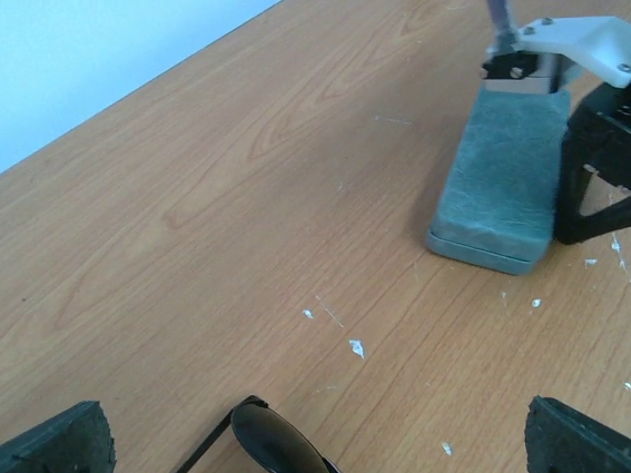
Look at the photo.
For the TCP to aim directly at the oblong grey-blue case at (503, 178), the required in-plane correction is 119 millimetres to the right and 8 millimetres up.
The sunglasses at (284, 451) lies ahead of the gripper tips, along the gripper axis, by 67 millimetres.
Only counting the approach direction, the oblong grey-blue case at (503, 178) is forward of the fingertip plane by 202 millimetres.
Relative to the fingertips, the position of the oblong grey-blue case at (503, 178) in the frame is higher.
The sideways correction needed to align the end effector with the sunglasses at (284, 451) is 13 millimetres to the left.
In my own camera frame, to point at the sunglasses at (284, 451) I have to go down.
